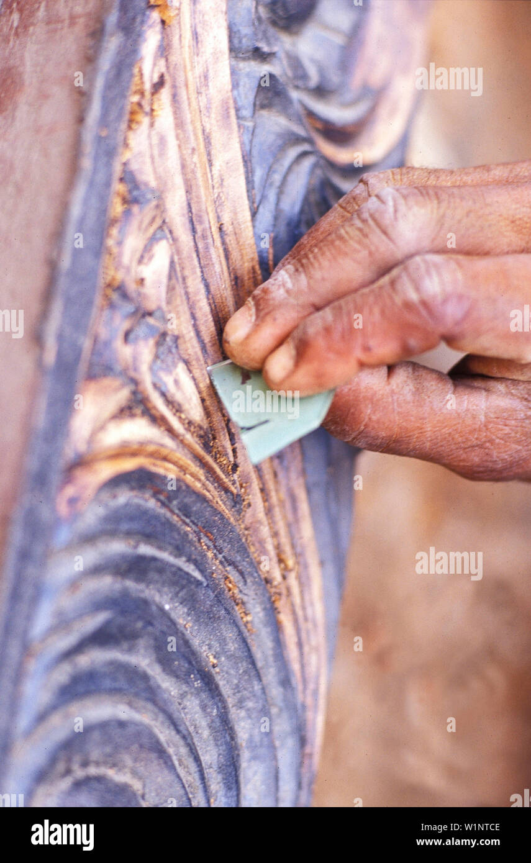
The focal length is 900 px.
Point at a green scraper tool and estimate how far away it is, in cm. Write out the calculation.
Location: (266, 409)
Edges: (208, 373), (312, 431)
Apparent span = √((312 - 208)² + (431 - 373)²) = 119 px
Real span ≈ 2.9 cm
Distance from the camera = focal length × real span / apparent span = 900 × 2.9 / 119 = 21.9 cm
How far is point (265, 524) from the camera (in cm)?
25.3
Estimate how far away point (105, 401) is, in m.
0.199
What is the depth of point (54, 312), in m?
0.191
